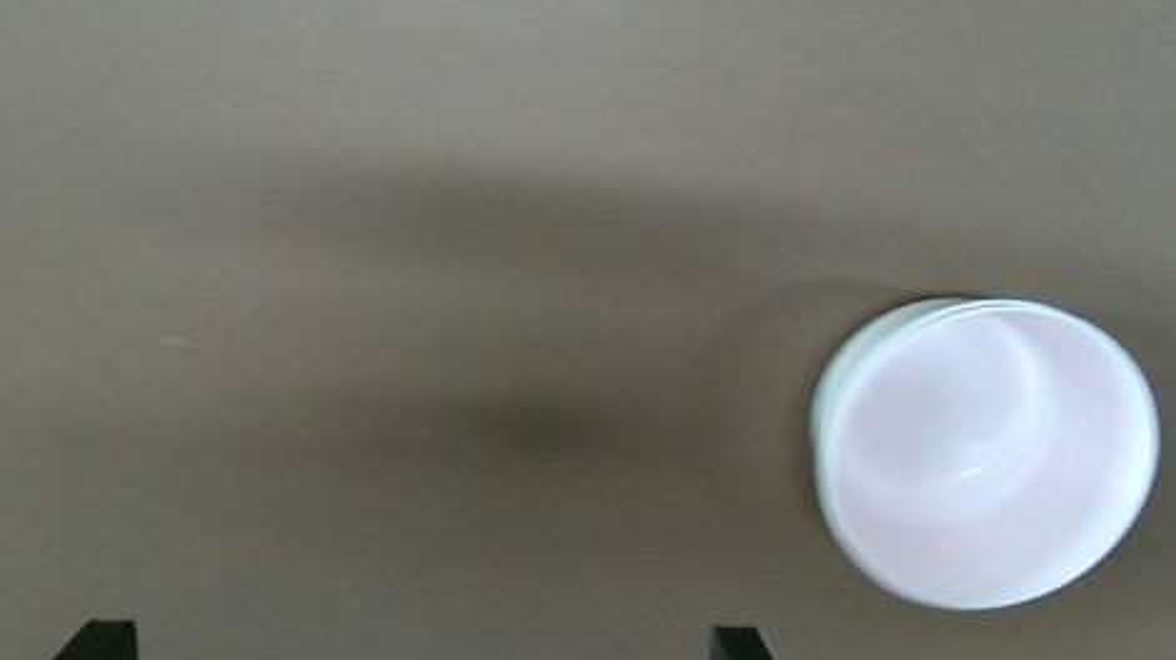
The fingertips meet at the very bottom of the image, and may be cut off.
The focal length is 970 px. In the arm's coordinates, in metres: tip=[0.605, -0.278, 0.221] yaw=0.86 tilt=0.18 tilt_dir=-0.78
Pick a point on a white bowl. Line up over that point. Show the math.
White bowl: at (984, 428)
Where the gripper would land: (468, 279)
Gap right in the image ≈ 0.207 m
Gap up in the image ≈ -0.063 m
Image right, in the arm's axes = (cos(yaw), sin(yaw)) = (cos(0.86), sin(0.86)) = (0.652, 0.758)
Image up, in the arm's axes = (-sin(yaw), cos(yaw)) = (-0.758, 0.652)
Move = gap right × image right + gap up × image up = 0.207 × (0.652, 0.758) + (-0.063) × (-0.758, 0.652) = (0.183, 0.116) m
New position = tip + move = (0.605, -0.278) + (0.183, 0.116) = (0.788, -0.162) m
Distance to move = √(0.183² + 0.116²) = 0.217 m
Already lined up (within 0.02 m)? 0.217 ≥ 0.02, so no
